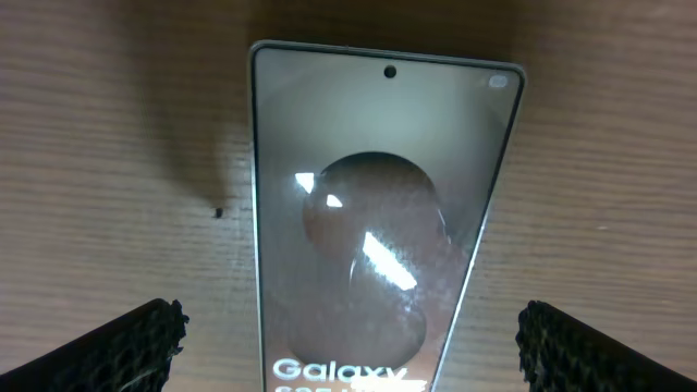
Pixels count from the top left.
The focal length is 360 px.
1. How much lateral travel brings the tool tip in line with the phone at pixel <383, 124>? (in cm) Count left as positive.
-1.0
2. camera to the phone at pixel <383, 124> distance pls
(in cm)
10.2
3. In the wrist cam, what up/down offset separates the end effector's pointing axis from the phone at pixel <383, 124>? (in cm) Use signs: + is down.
-4.6
